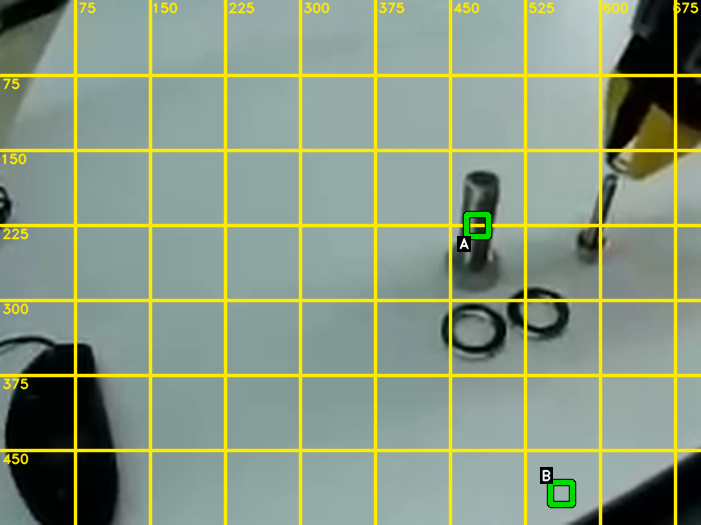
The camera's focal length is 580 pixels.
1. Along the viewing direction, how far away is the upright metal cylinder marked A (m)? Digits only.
0.298
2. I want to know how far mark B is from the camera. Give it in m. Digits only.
0.238
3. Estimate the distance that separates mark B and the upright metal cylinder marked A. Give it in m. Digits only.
0.143
